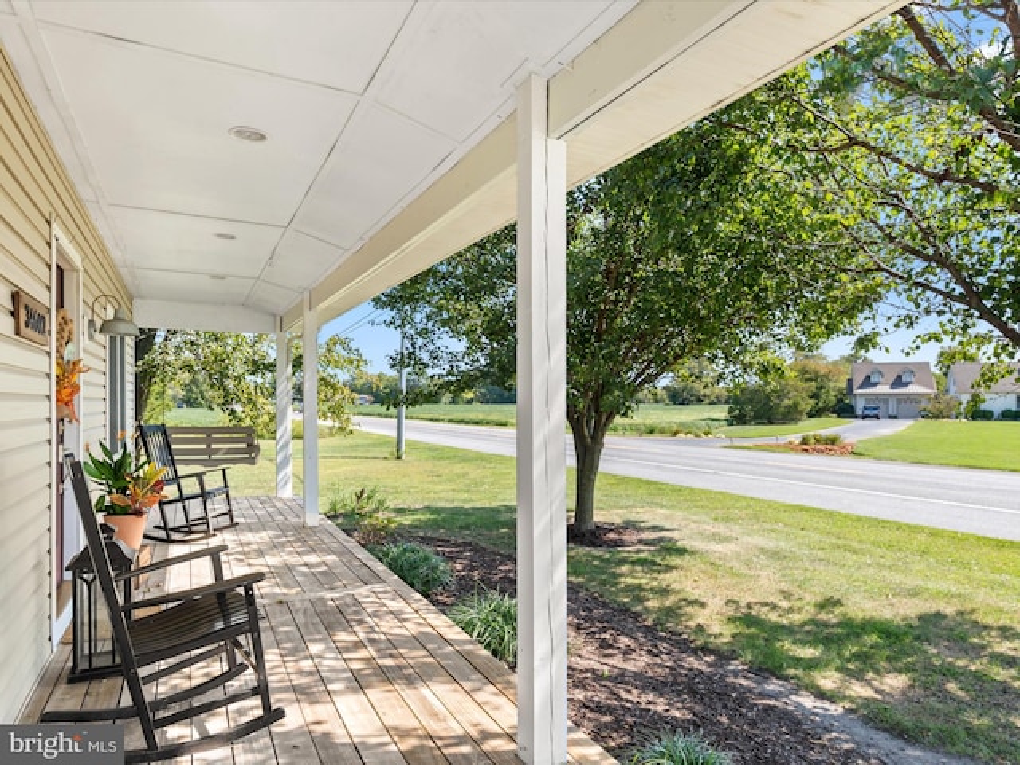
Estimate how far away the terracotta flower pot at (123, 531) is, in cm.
341.2
